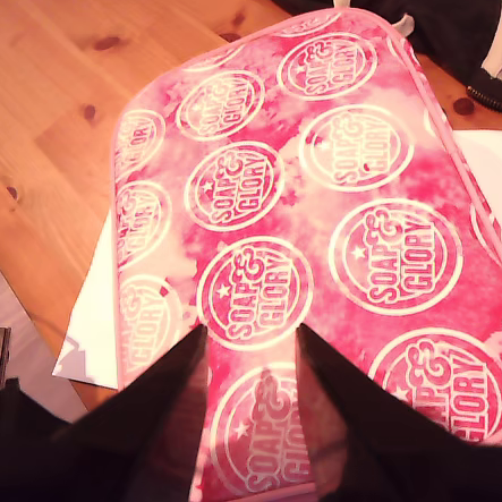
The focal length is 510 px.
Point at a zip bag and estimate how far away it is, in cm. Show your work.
Location: (326, 219)
Opposite edges: (116, 301), (489, 208)
Span in pixels = √((489 − 116)² + (301 − 208)²) = 384 px
Actual span ≈ 17.8 cm
Distance = focal length × actual span ÷ span in pixels = 510 × 17.8 ÷ 384 = 23.6 cm
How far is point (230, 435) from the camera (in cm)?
21.0
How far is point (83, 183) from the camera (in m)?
0.43
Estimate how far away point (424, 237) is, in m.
0.22
